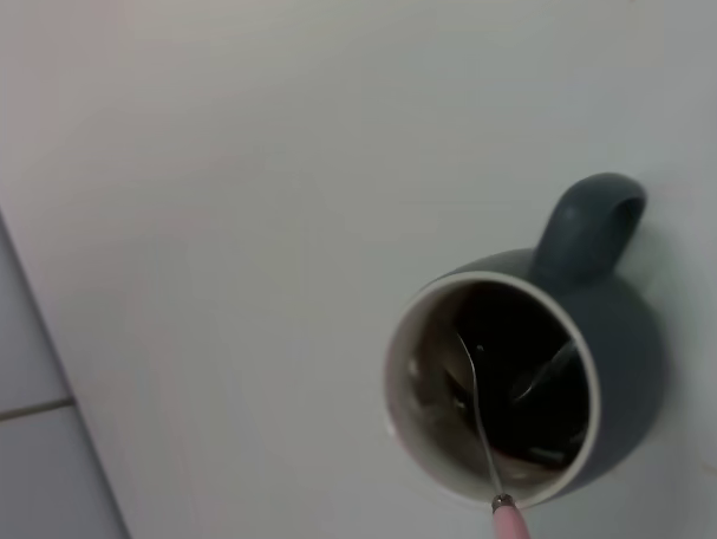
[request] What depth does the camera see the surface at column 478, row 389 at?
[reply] The camera sees the surface at column 478, row 389 at a depth of 11.9 in.
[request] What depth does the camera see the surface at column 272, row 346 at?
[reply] The camera sees the surface at column 272, row 346 at a depth of 15.8 in.
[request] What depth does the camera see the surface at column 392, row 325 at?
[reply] The camera sees the surface at column 392, row 325 at a depth of 14.1 in.
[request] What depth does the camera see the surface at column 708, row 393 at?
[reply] The camera sees the surface at column 708, row 393 at a depth of 11.1 in.
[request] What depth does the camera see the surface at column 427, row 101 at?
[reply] The camera sees the surface at column 427, row 101 at a depth of 13.4 in.
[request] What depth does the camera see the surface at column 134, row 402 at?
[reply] The camera sees the surface at column 134, row 402 at a depth of 18.3 in.
